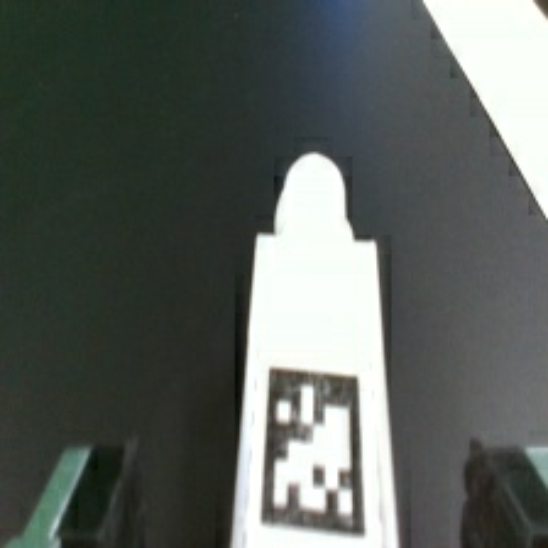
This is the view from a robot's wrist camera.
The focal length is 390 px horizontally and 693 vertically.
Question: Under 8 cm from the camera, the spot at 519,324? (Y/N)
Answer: N

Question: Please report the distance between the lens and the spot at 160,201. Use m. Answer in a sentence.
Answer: Measured from the camera, the spot at 160,201 is 0.148 m away.

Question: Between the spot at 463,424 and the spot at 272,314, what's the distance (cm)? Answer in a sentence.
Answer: The spot at 272,314 lies at a distance from the spot at 463,424 of about 6.2 cm.

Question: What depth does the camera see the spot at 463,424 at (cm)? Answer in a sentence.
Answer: The estimated depth of the spot at 463,424 from the camera is 11.0 cm.

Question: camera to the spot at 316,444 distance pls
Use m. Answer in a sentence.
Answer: The estimated depth of the spot at 316,444 from the camera is 0.075 m.

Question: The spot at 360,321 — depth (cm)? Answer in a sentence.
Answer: Seen from the camera, the spot at 360,321 lies at a depth of 8.6 cm.

